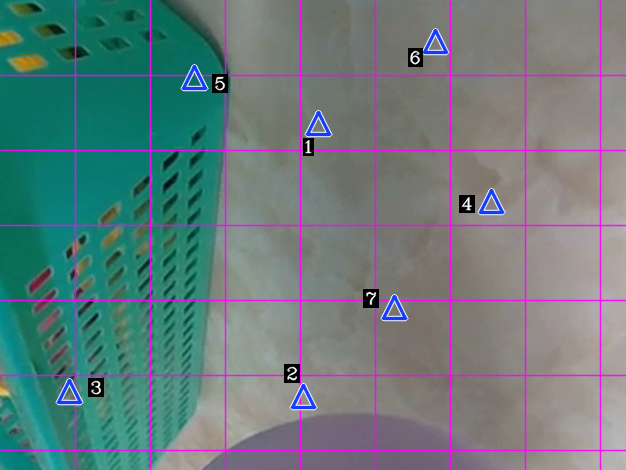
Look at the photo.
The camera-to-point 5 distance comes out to 8.8 inches.
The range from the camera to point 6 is 6.8 inches.
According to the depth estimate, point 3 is 9.1 inches from the camera.
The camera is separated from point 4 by 7.3 inches.
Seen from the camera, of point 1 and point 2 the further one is point 2.
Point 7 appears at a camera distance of 9.5 inches.
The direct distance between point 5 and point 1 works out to 1.6 inches.
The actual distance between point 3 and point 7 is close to 4.2 inches.
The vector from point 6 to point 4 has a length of 1.7 inches.
